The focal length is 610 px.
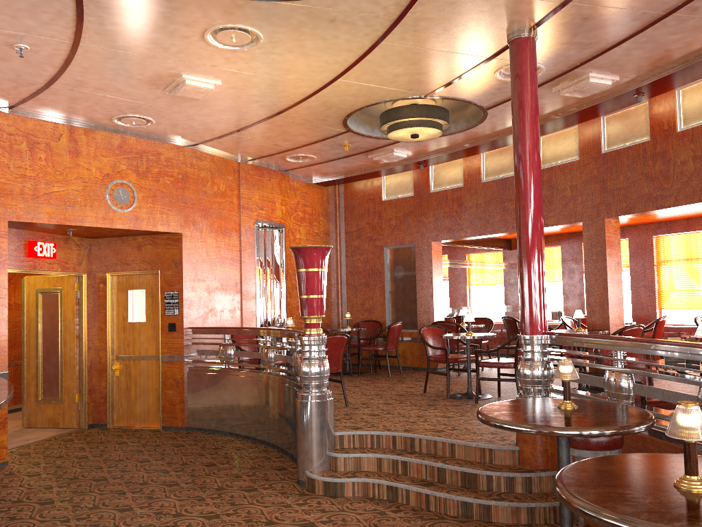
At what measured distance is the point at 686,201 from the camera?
6.36 m

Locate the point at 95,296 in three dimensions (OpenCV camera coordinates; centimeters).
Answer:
(-334, 32, 795)

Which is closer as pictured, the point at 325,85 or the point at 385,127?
the point at 325,85

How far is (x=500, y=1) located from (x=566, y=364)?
8.56ft

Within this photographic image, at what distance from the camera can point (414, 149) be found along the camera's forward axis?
8.40 metres

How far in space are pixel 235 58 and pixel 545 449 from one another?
13.1 feet

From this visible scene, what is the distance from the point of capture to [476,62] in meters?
5.35

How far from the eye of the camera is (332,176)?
394 inches

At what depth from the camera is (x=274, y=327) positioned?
7040 mm

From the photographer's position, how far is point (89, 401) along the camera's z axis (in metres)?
7.85

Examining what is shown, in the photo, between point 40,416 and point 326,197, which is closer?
point 40,416

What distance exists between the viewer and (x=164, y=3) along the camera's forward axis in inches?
163

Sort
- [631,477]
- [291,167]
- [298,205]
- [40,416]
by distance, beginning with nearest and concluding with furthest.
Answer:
[631,477] < [40,416] < [291,167] < [298,205]

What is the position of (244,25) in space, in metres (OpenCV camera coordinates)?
(-0.79, -1.83, 4.52)

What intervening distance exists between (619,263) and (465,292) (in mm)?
3445

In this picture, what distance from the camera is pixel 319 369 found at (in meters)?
5.15

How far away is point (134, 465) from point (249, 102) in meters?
3.79

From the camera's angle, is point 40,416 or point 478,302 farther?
point 478,302

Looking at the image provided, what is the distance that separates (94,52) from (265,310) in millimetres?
4959

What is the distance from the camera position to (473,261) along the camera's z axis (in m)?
10.8

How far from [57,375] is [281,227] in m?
3.69

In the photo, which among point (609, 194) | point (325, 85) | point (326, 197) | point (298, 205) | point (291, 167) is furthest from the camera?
point (326, 197)

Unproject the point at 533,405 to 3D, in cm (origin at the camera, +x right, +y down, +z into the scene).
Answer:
(98, 71, 326)
